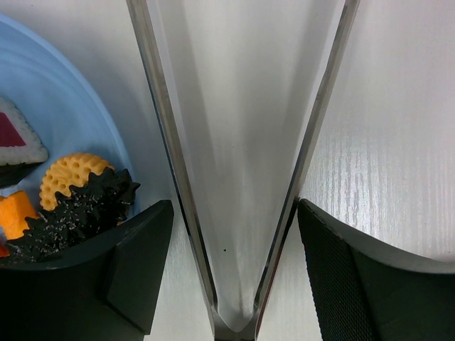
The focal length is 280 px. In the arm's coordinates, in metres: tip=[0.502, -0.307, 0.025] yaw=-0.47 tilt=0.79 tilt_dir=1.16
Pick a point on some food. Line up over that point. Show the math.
Food: at (72, 170)
Where the gripper would land: (233, 204)
Gap right in the image ≈ -0.081 m
Gap up in the image ≈ 0.021 m
Image right, in the arm's axes = (cos(yaw), sin(yaw)) = (cos(-0.47), sin(-0.47)) = (0.892, -0.453)
Image up, in the arm's axes = (-sin(yaw), cos(yaw)) = (0.453, 0.892)
Move = gap right × image right + gap up × image up = -0.081 × (0.892, -0.453) + 0.021 × (0.453, 0.892) = (-0.063, 0.055) m
Goal = tip + move = (0.502, -0.307) + (-0.063, 0.055) = (0.439, -0.252) m
Length of the move = √((-0.063)² + 0.055²) = 0.084 m
Already lined up (within 0.02 m)? 0.084 ≥ 0.02, so no
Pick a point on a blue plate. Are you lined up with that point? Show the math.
Blue plate: at (59, 103)
Where the gripper would land: (233, 204)
Gap right in the image ≈ -0.094 m
Gap up in the image ≈ 0.057 m
Image right, in the arm's axes = (cos(yaw), sin(yaw)) = (cos(-0.47), sin(-0.47)) = (0.892, -0.453)
Image up, in the arm's axes = (-sin(yaw), cos(yaw)) = (0.453, 0.892)
Move = gap right × image right + gap up × image up = -0.094 × (0.892, -0.453) + 0.057 × (0.453, 0.892) = (-0.058, 0.093) m
Goal = tip + move = (0.502, -0.307) + (-0.058, 0.093) = (0.444, -0.214) m
Length of the move = √((-0.058)² + 0.093²) = 0.110 m
Lined up (within 0.02 m)? 0.110 ≥ 0.02, so no
